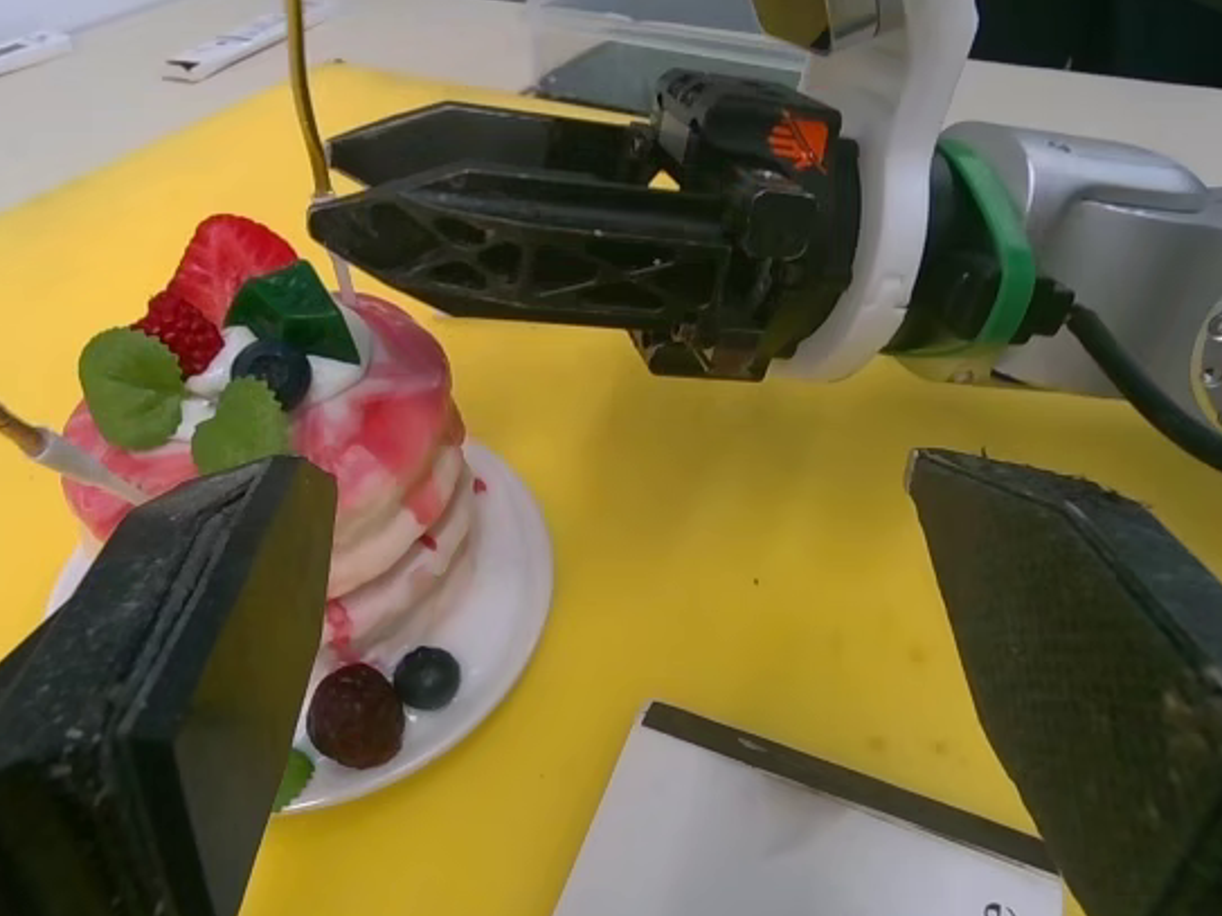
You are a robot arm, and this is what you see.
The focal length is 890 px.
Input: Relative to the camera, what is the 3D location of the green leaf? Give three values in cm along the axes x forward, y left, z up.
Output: (17.0, 7.8, 0.5)
